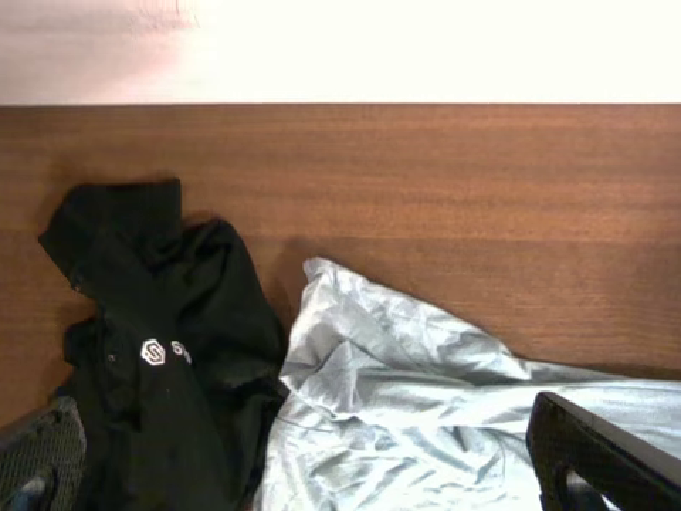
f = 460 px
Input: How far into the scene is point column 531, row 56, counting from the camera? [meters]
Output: ~0.423 meters
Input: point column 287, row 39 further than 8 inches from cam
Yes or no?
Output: yes
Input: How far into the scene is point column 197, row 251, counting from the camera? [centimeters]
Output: ~43.0 centimeters
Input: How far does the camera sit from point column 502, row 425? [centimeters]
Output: ~39.9 centimeters
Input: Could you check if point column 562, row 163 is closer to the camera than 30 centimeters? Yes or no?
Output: no
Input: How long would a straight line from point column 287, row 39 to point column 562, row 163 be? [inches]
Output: ~11.6 inches
